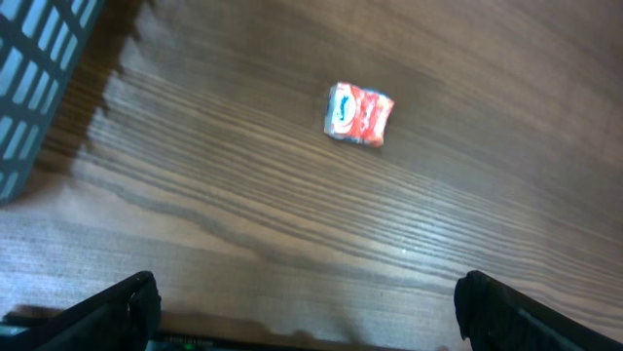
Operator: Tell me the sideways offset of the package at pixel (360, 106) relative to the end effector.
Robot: right: 2.0 inches
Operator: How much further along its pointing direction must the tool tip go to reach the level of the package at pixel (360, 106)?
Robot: around 10.3 inches
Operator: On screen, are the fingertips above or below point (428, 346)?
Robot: above
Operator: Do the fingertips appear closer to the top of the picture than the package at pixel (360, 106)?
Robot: no
